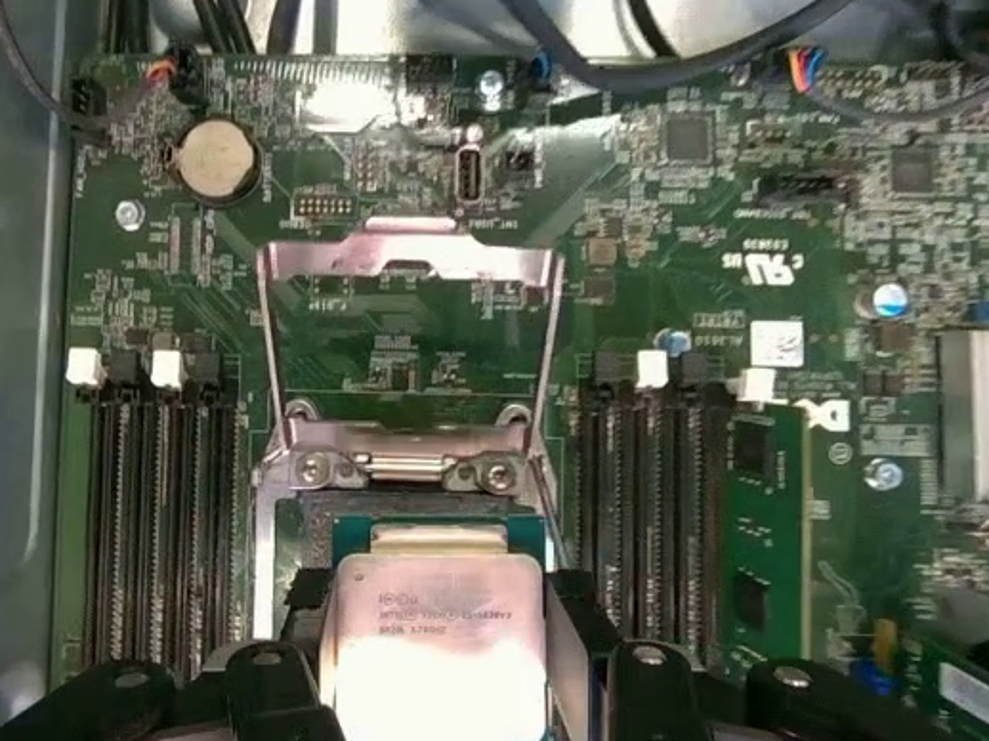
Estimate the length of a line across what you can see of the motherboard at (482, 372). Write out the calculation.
Physical size ≈ 22.1 cm
Edges: (66, 365), (977, 381)
Size in the image = sqrt((977 - 66)^2 + (381 - 365)^2) = 911 px
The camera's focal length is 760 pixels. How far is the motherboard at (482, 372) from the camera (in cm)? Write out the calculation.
Depth = focal length * physical size / size in the image = 760 * 22.1 / 911 = 18.4 cm
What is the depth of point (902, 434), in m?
0.190
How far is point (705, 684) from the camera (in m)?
0.111
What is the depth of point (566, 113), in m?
0.199
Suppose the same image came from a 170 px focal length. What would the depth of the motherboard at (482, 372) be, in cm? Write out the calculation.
Depth = focal length * physical size / size in the image = 170 * 22.1 / 911 = 4.1 cm
